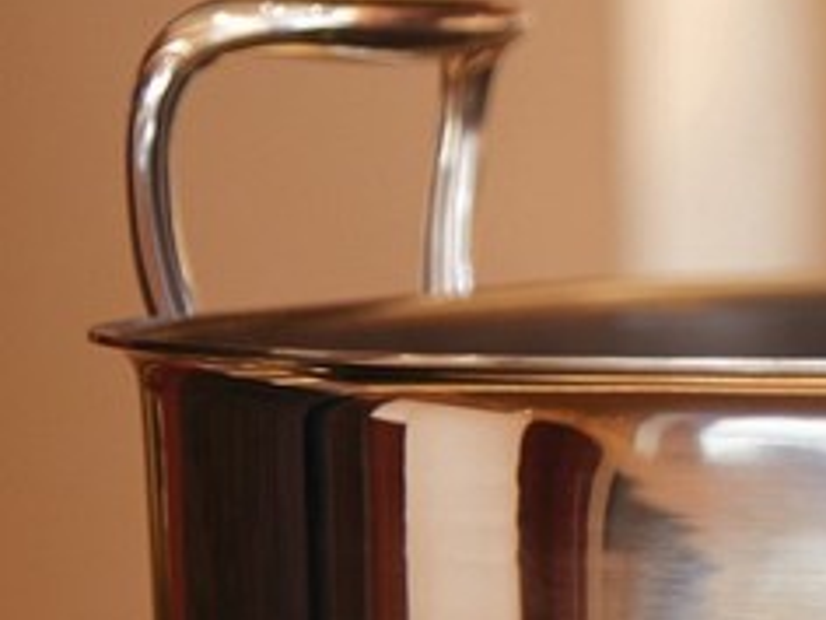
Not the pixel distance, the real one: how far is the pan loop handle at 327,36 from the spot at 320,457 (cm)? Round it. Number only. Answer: 12
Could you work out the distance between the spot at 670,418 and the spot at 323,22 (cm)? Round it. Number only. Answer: 14
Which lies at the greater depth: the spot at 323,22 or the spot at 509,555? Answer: spot at 323,22
